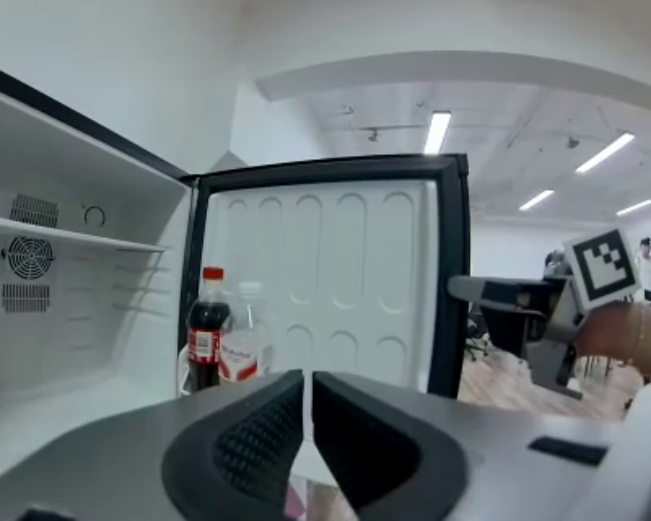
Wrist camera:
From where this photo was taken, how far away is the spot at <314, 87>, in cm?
Around 125.7cm.

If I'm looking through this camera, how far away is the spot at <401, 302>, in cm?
Around 28.3cm.

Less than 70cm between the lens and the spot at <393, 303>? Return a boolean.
True

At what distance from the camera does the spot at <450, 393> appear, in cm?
Around 25.6cm.

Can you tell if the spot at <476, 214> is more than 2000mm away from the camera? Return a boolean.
True

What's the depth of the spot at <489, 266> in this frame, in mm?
Around 4653mm.

